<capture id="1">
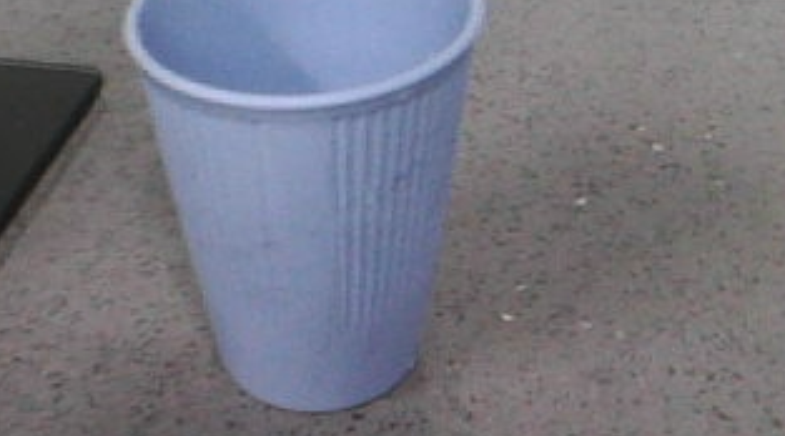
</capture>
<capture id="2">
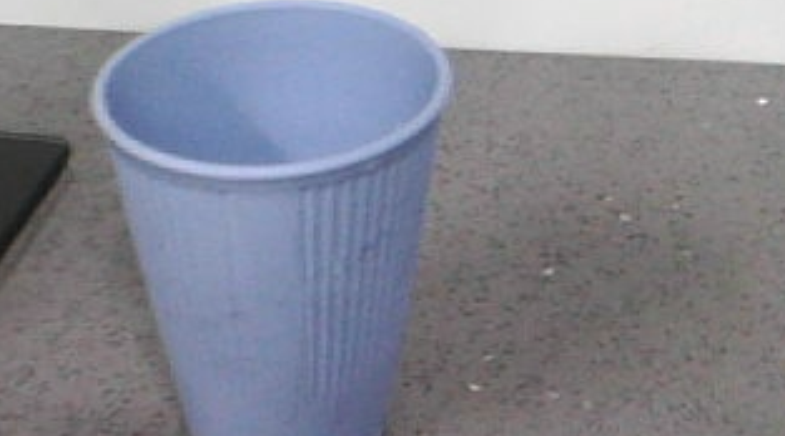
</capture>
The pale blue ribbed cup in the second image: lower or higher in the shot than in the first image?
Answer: Lower.
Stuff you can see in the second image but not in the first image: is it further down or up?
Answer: Up.
